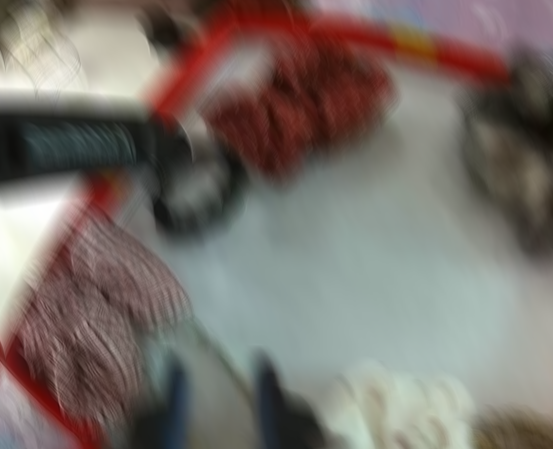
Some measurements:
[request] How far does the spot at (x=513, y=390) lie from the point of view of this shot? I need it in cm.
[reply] ~14.0 centimetres
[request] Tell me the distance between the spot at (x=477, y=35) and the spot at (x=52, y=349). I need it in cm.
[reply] ~33.5 centimetres
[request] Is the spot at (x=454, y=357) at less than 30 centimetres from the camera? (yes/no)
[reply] yes
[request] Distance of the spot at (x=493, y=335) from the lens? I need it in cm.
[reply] ~15.2 centimetres
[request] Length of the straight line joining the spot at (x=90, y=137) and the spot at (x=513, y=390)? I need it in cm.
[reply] ~17.8 centimetres
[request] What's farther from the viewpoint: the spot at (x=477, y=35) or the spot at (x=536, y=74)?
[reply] the spot at (x=477, y=35)
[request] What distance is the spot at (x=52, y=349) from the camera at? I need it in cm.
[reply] ~14.6 centimetres
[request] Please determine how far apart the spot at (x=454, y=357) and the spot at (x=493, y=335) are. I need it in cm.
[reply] ~2.1 centimetres
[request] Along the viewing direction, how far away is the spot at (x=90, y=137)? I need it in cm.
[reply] ~7.9 centimetres
